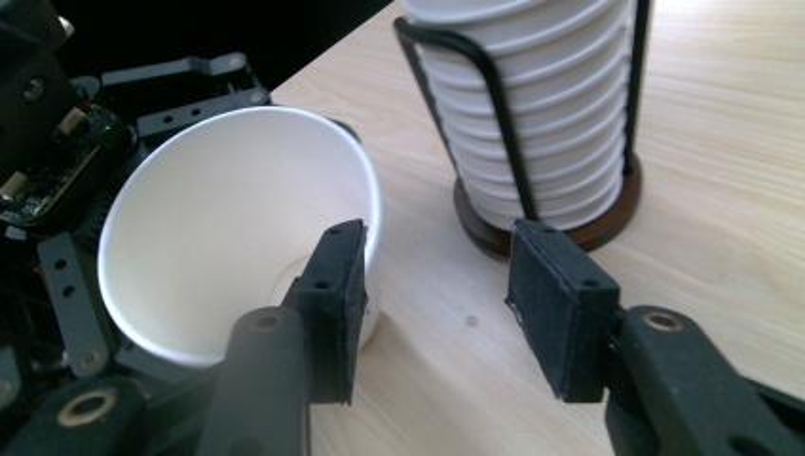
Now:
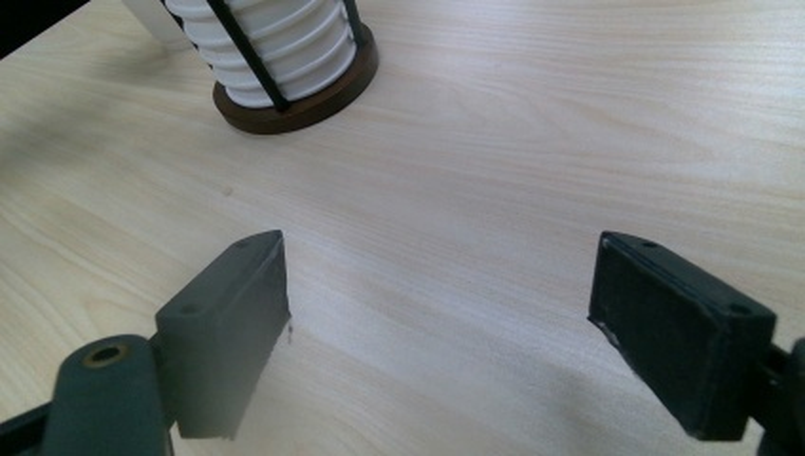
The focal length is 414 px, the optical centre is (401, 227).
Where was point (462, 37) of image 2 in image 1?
[757, 175]
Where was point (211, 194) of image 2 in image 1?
[454, 318]
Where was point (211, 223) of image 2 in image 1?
[457, 355]
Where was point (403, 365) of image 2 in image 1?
out of view
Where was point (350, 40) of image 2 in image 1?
[620, 173]
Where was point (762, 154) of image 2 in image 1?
out of view
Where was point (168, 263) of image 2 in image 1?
[413, 390]
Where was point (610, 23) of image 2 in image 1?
out of view
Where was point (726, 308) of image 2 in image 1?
on the gripper
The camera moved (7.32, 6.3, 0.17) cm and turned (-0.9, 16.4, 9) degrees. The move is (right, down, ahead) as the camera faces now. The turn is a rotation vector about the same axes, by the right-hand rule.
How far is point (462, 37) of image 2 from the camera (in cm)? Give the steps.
In image 1: (757, 175)
Lens distortion: small
Corrected for the turn = (757, 175) rotated by (0.9, -16.4, -9) degrees = (579, 140)
Shift in x = 579 − 462 = 117 px
Pixels from centre = 579 − 401 = 178 px
Depth = (focal length × move right − pixels from centre × move ahead) ÷ shift = (414 × 7.32 − 178 × 0.17) ÷ 117 = (3030.48 − 30.26) ÷ 117 = 3000.22 ÷ 117 = 25.6 cm
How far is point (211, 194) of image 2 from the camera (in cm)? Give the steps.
In image 1: (454, 318)
Lens distortion: small
Corrected for the turn = (454, 318) rotated by (0.9, -16.4, -9) degrees = (348, 311)
Shift in x = 348 − 211 = 137 px
Pixels from centre = 348 − 401 = -53 px
Depth = (focal length × move right − pixels from centre × move ahead) ÷ shift = (414 × 7.32 − (-53) × 0.17) ÷ 137 = (3030.48 − (-9.01)) ÷ 137 = 3039.49 ÷ 137 = 22.2 cm
